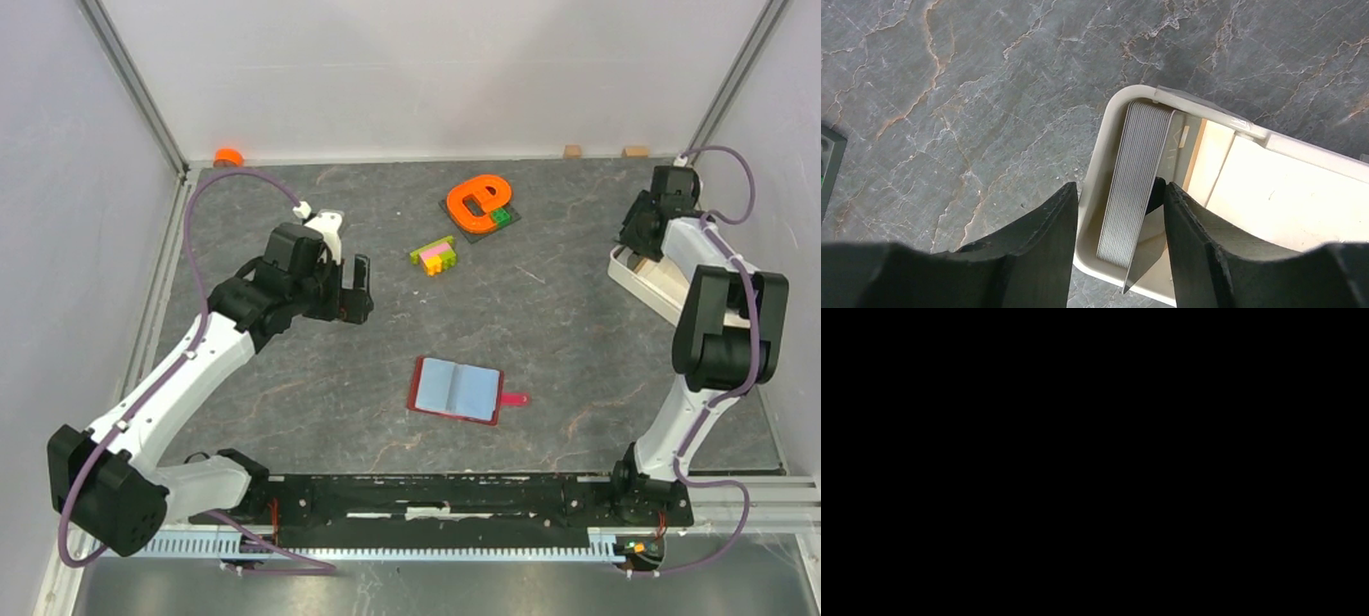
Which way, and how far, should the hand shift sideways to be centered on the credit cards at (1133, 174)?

right 6 mm

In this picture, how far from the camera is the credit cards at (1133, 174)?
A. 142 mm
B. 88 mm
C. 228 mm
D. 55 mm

A

